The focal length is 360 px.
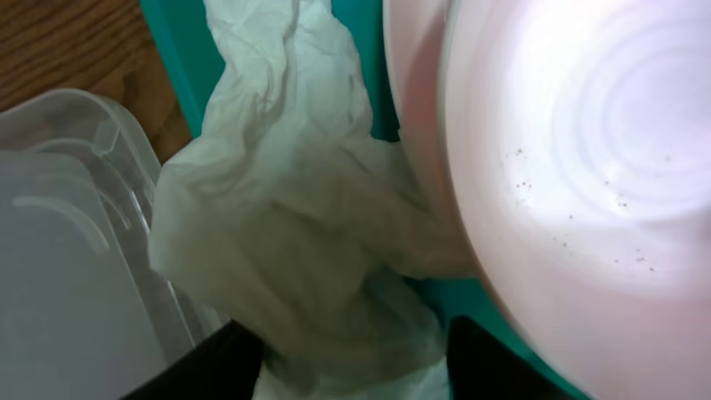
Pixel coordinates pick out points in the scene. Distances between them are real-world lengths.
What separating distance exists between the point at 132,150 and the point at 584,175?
141 mm

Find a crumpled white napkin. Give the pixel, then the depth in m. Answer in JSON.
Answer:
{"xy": [300, 222], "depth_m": 0.091}

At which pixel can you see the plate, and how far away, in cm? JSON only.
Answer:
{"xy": [578, 167], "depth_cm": 9.6}

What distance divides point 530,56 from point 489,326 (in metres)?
0.079

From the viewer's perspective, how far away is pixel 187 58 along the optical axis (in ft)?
0.343

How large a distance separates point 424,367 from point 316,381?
0.029 meters

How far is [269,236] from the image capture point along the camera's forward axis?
0.295ft

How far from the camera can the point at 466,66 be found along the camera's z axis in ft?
0.287

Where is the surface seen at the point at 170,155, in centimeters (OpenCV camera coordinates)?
(-6.3, -1.6, 12.2)

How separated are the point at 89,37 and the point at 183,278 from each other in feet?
0.324

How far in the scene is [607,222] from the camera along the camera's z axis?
9.8cm

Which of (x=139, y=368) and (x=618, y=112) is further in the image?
(x=139, y=368)

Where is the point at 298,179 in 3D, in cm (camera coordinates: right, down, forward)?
(-1.5, -0.5, 9.1)

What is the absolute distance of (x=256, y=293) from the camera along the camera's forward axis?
8.7cm

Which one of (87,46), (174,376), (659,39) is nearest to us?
(174,376)

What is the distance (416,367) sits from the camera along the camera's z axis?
0.311 feet

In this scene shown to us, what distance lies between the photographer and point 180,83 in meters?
0.106

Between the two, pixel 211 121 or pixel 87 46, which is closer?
pixel 211 121

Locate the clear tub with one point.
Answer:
(67, 277)

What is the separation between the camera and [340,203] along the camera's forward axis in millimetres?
91
